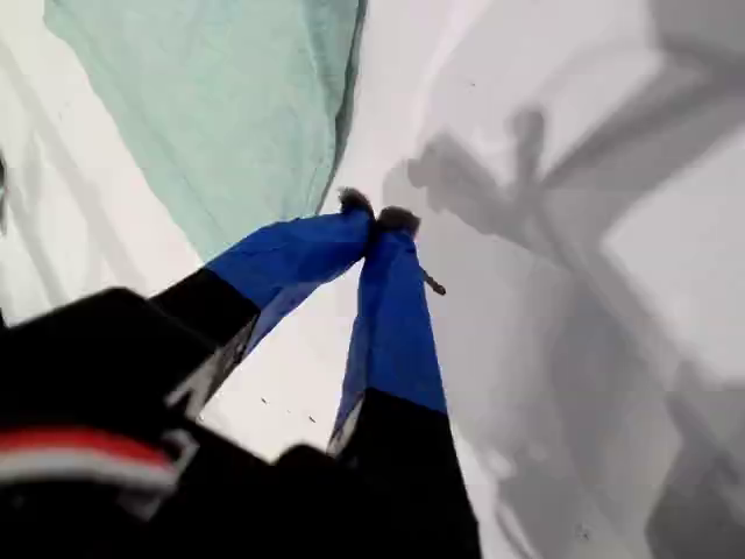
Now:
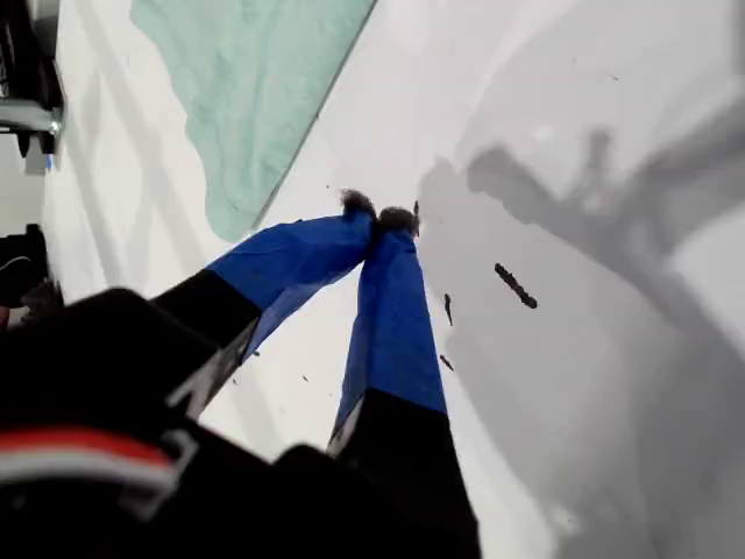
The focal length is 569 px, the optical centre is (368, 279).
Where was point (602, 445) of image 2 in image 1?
[517, 388]
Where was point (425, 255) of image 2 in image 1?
hidden
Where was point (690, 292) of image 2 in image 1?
[558, 238]
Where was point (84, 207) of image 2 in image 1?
[35, 271]
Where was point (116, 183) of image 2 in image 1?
[64, 241]
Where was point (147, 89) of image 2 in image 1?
[82, 145]
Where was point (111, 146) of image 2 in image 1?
[54, 205]
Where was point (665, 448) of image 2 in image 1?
[565, 378]
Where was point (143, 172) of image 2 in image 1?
[88, 225]
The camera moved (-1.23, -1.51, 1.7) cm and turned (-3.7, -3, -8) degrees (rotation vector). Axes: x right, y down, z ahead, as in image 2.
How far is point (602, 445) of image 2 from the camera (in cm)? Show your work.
In image 1: (517, 388)
Lens distortion: small
With the camera's turn undone = (517, 388) rotated by (3.7, 3, 8) degrees = (533, 373)
Shift in y = 373 - 445 = -72 px
Pixels from centre = 373 - 279 = 94 px
Depth = (focal length · move down - pixels from centre · move ahead) / shift = (569 · (-1.51) - 94 · 1.7) / (-72) = (-859.19 - 159.8) / (-72) = -1018.99 / (-72) = 14.2 cm
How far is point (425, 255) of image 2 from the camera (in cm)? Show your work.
In image 1: hidden, so can't triangulate
Depth by eye ≈ 18.1 cm
